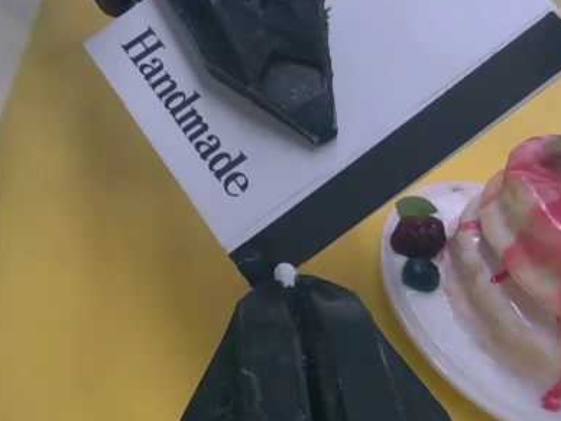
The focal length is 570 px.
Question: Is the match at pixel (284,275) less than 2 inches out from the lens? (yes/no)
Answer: no

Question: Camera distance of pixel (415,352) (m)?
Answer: 0.205

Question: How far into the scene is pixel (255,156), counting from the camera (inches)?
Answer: 4.8

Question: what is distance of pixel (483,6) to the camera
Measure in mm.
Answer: 123

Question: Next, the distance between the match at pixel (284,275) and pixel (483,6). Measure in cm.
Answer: 7.3

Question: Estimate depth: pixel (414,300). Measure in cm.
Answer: 20.6

